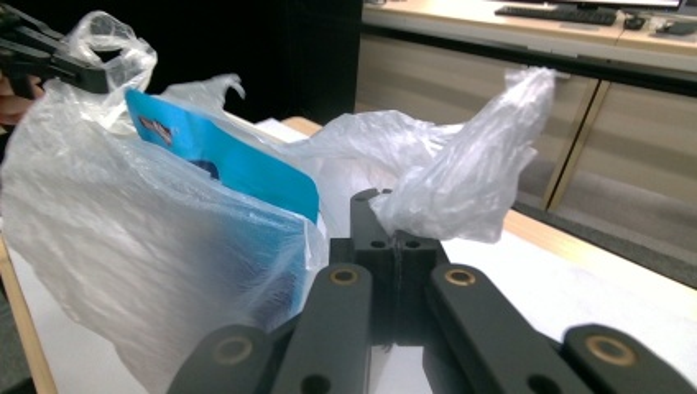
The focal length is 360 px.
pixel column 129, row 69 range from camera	305 mm.
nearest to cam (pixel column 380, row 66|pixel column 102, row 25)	Pixel column 102, row 25.
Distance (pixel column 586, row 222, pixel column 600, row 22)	790 mm.
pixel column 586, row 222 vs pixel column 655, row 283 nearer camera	Pixel column 655, row 283.
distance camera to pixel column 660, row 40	1116 mm.
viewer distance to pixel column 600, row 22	1301 mm.
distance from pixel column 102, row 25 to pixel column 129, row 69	38 mm.
